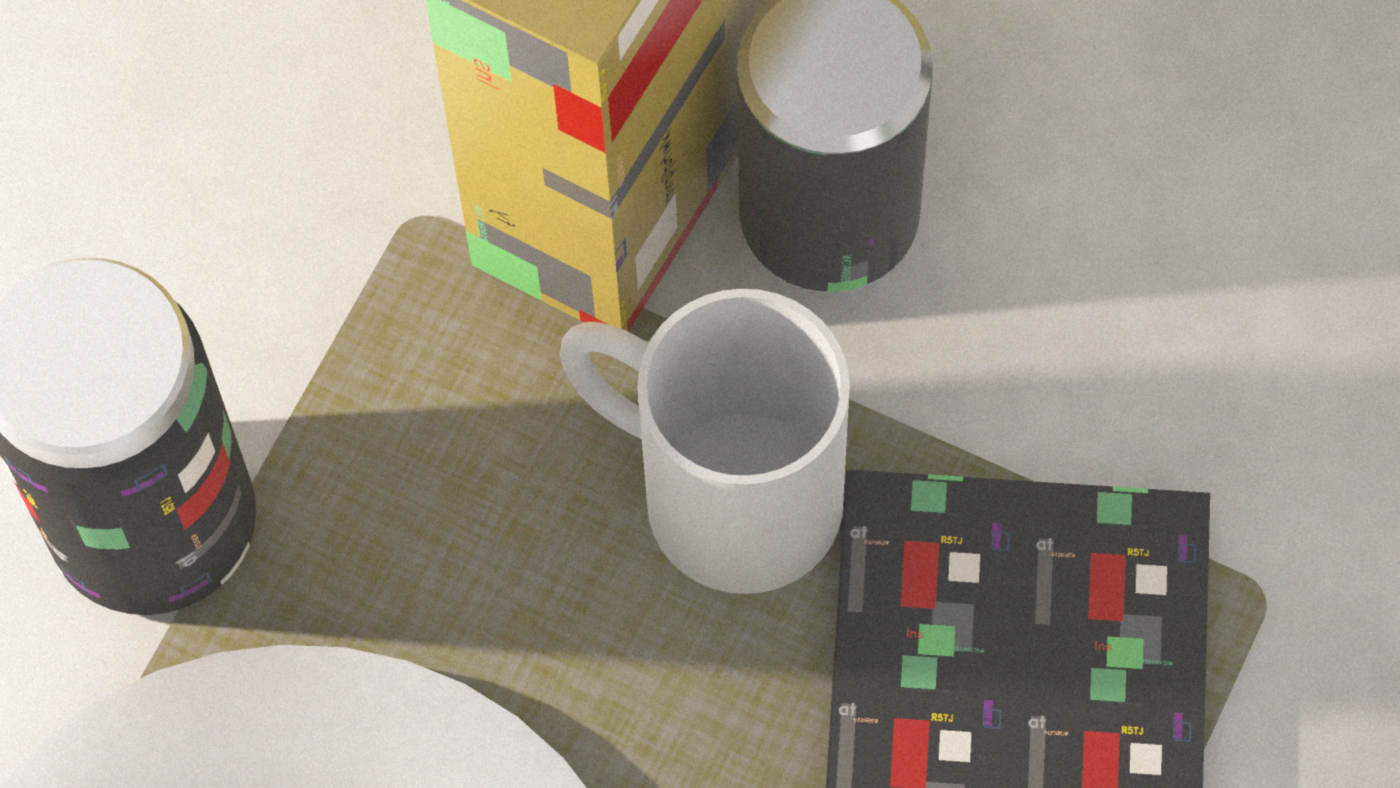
Between the jar located at column 120, row 437 and the point at column 292, row 373, the distance is 0.2 meters.
Between the point at column 188, row 415 and the mug located at column 731, row 418, the distance is 0.2 meters.
Between the point at column 4, row 183 and the point at column 709, row 578, the distance is 0.3 meters.
Between the point at column 156, row 322 and the point at column 796, row 141, the distance is 0.2 meters.
From the viewpoint of this photo, the can located at column 832, row 138 is 1.2 meters away.
The mug located at column 731, row 418 appears at a camera distance of 1.3 meters.
The depth at the point at column 292, row 373 is 1.3 meters.
Of the point at column 156, row 322 and the point at column 4, row 183, the camera is farther from the point at column 4, row 183.
